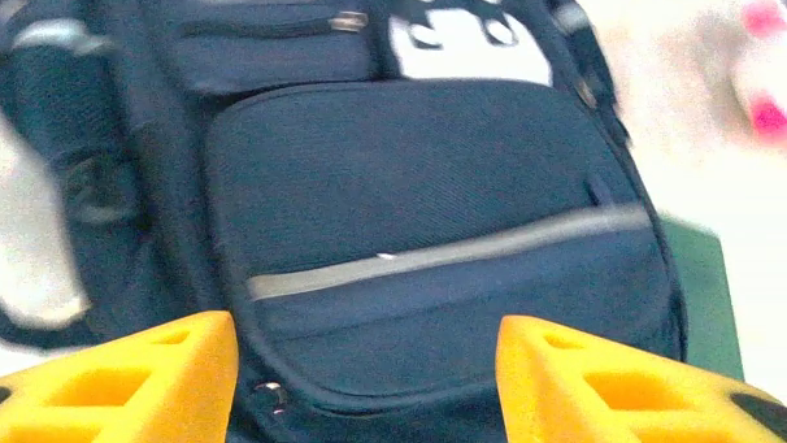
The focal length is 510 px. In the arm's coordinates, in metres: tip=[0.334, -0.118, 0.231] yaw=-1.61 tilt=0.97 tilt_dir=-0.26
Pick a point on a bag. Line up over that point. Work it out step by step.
Bag: at (411, 189)
Where the gripper would land: (265, 381)
Error right in the image ≈ 0.063 m
Error up in the image ≈ 0.090 m
Image right, in the arm's axes = (cos(yaw), sin(yaw)) = (cos(-1.61), sin(-1.61)) = (-0.039, -0.999)
Image up, in the arm's axes = (-sin(yaw), cos(yaw)) = (0.999, -0.039)
Move = error right × image right + error up × image up = 0.063 × (-0.039, -0.999) + 0.090 × (0.999, -0.039) = (0.087, -0.066) m
Goal = tip + move = (0.334, -0.118) + (0.087, -0.066) = (0.421, -0.184) m
Length of the move = √(0.087² + (-0.066)²) = 0.109 m
Lined up to begin with (within 0.02 m)? 0.109 ≥ 0.02, so no
